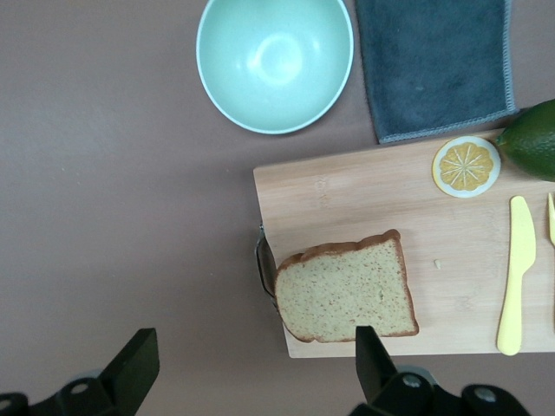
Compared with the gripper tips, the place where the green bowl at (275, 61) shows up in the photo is higher.
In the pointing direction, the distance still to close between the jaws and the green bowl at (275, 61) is 0.178 m.
